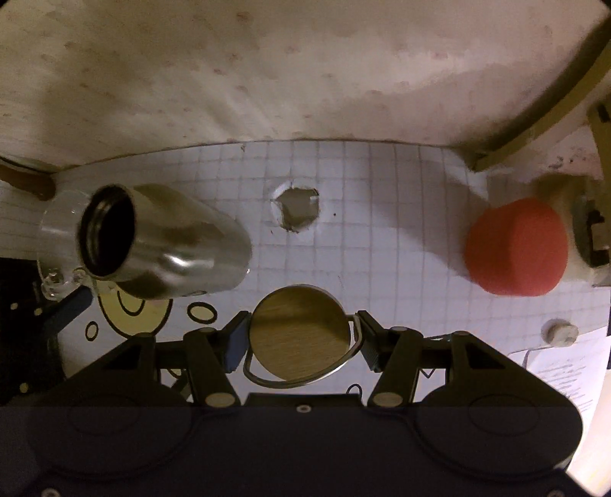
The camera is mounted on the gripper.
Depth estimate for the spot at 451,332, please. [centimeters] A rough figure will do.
22 centimeters
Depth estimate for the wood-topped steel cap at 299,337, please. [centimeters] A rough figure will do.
13 centimeters
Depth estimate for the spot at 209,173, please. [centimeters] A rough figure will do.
26 centimeters
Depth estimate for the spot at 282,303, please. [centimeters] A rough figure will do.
13 centimeters
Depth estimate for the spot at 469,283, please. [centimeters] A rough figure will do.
22 centimeters
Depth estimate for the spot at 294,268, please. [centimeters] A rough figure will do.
25 centimeters
